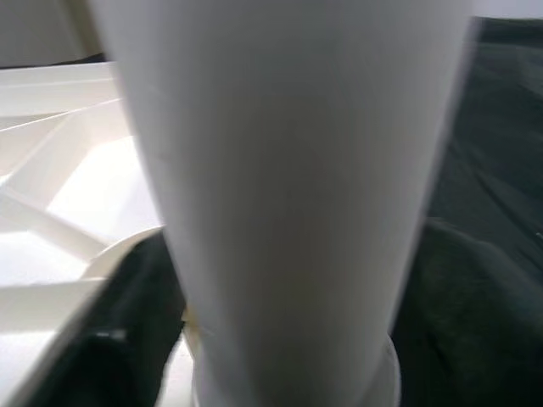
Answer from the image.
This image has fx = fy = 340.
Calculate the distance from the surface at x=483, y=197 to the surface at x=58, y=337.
The distance of the surface at x=483, y=197 from the surface at x=58, y=337 is about 187 mm.
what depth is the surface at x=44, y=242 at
The range from the camera to the surface at x=44, y=242 is 179 mm.
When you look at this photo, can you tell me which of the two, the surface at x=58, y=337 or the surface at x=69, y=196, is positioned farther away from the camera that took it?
As for the surface at x=58, y=337 and the surface at x=69, y=196, the farther away is the surface at x=69, y=196.
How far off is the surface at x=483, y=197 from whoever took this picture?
The surface at x=483, y=197 has a depth from the camera of 176 mm.
